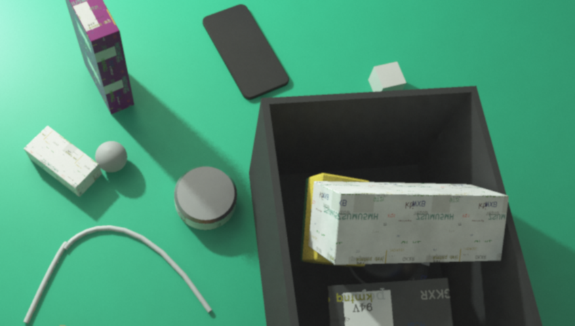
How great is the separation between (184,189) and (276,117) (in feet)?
0.625

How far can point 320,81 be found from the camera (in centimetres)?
101.9

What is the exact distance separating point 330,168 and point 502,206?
11.56 inches

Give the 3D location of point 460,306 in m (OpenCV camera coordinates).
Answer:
(0.226, 0.188, 0.859)

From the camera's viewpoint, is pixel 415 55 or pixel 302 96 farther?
pixel 415 55

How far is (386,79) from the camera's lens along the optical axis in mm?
989

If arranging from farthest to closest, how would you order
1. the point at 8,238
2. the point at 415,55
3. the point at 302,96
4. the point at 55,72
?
1. the point at 415,55
2. the point at 55,72
3. the point at 8,238
4. the point at 302,96

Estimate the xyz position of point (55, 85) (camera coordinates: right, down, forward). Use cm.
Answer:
(-34.1, -11.4, 96.3)

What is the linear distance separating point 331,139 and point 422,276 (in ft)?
0.689

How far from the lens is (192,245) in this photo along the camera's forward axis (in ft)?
2.923

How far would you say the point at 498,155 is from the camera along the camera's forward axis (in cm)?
100.3

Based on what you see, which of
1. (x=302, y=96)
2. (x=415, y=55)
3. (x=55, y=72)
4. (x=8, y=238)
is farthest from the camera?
(x=415, y=55)

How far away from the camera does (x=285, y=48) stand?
1.035 metres

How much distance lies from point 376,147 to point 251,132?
0.191 m

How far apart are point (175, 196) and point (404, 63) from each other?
1.408ft

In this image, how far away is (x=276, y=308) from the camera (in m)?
0.745

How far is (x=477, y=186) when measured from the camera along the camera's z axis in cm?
78.2

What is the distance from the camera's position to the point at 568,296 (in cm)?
92.5

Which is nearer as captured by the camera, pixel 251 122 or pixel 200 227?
pixel 200 227

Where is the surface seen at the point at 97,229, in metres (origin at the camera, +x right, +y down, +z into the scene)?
(-0.254, 0.090, 0.878)

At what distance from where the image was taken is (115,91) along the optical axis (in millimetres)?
906

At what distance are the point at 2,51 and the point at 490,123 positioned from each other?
75.0 centimetres

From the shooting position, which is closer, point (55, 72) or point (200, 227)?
point (200, 227)
